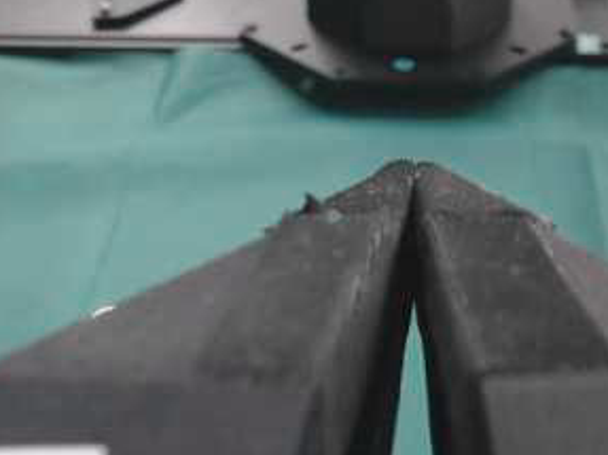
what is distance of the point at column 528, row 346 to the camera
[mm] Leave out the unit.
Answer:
66
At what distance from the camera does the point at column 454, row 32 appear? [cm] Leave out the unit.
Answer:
70.2
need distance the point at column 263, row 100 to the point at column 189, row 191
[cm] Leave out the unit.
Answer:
8.6
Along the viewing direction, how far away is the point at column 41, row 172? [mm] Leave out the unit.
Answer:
654
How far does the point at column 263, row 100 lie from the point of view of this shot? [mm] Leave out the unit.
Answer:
706
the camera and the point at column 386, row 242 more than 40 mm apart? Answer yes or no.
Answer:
Yes.
